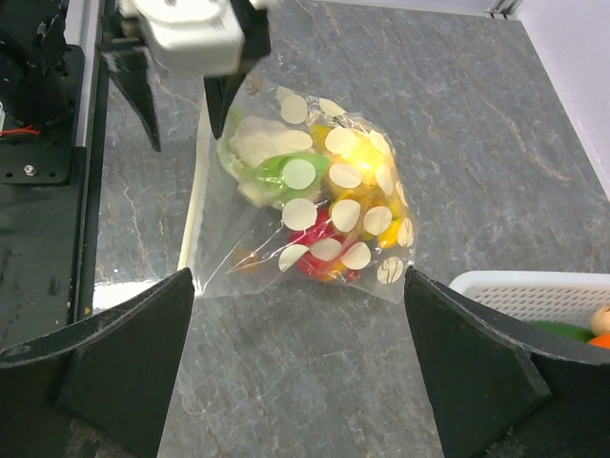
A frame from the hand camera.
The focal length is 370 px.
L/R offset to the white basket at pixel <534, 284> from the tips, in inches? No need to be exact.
9 inches to the right.
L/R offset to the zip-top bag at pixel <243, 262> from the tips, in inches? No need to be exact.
2 inches to the left.
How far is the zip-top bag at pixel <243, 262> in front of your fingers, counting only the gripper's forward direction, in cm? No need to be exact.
9 centimetres.
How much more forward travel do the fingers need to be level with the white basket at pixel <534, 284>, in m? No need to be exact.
0.10 metres.
